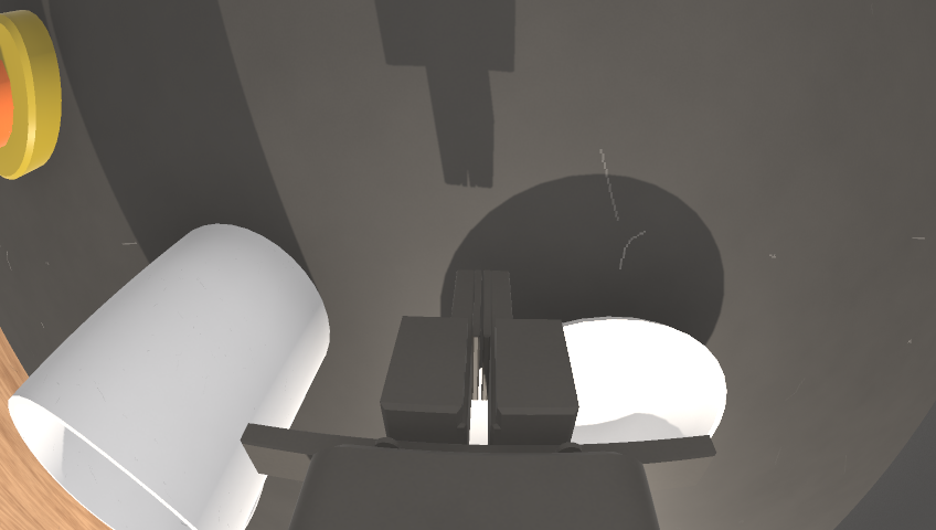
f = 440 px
Relative to my fingers, the bowl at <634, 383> is on my right.
Depth aside, aligning with the mug needs a move of 8.3cm to the left and 0.0cm down.
Before approaching the spot at <624, 218>, the arm must first move 5.0cm to the right and 1.9cm up.
